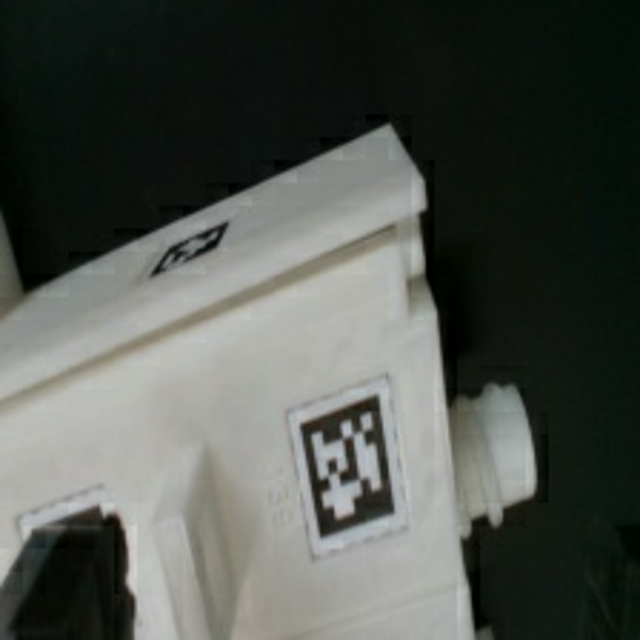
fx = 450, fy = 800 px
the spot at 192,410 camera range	110 millimeters
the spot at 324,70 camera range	149 millimeters
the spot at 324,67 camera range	149 millimeters
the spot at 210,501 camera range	110 millimeters
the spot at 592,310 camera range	165 millimeters
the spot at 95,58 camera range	149 millimeters
